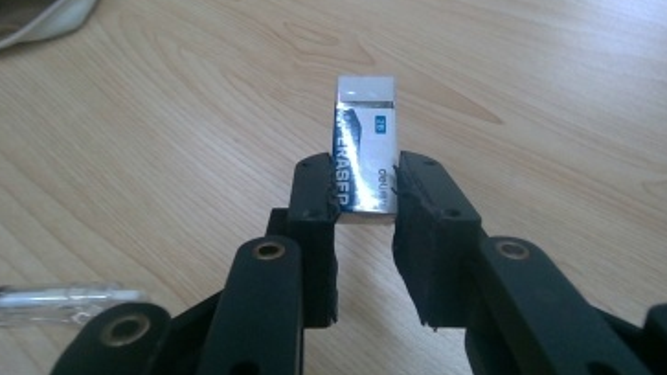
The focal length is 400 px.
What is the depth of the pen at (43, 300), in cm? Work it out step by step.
Physical size ≈ 1.5 cm
Edges: (43, 286), (44, 323)
Size in the image = √((44 - 43)² + (323 - 286)²) = 37 px
Distance from the camera = focal length · physical size / size in the image = 400 · 1.5 / 37 = 16.2 cm
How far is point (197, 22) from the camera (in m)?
0.24
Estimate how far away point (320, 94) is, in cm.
20.6
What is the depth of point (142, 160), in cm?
19.2
